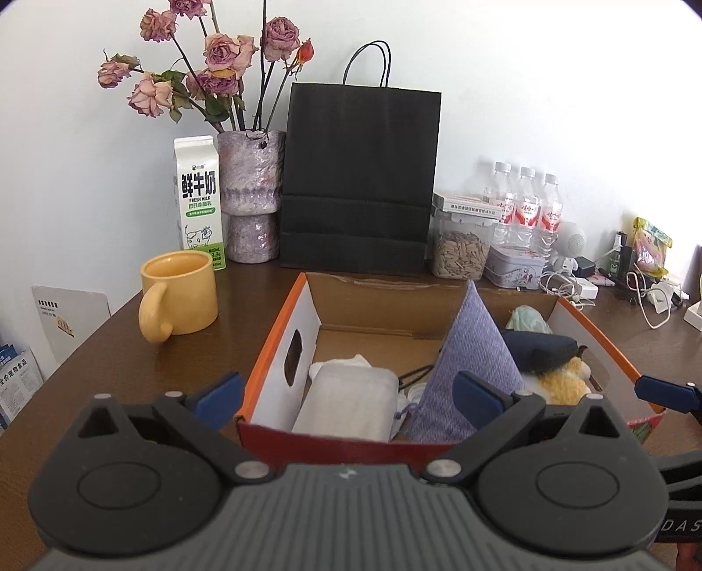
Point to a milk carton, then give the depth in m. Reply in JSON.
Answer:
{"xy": [200, 202], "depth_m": 0.479}

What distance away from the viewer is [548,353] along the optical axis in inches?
9.10

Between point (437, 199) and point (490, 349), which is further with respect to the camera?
point (437, 199)

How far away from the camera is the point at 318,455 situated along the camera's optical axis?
16.5 centimetres

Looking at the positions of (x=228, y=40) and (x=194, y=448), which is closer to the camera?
(x=194, y=448)

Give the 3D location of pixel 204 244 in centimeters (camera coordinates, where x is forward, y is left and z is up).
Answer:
(51.0, 24.3, 8.2)

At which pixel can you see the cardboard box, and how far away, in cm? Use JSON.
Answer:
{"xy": [281, 352], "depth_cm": 24.8}

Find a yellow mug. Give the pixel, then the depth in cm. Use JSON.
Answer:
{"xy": [182, 294], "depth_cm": 33.5}

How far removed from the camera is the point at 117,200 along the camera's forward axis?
630 mm

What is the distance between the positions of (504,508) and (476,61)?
72.2 cm

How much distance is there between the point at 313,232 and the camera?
1.817 ft

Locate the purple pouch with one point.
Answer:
[474, 365]

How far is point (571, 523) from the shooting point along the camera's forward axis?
36mm

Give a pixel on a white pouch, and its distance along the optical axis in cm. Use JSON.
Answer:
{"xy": [351, 395], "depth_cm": 22.2}

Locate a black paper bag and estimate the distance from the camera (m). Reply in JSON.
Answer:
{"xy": [360, 176], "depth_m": 0.515}

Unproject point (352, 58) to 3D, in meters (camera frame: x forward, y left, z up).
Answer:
(0.486, -0.006, 0.427)

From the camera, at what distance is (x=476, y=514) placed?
0.04 meters

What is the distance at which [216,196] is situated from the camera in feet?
1.61

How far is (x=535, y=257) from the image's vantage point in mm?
548

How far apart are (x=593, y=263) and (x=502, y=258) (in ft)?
1.04

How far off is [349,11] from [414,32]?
13.5cm

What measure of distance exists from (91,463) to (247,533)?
40 millimetres

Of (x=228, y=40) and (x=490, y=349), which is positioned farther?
(x=228, y=40)
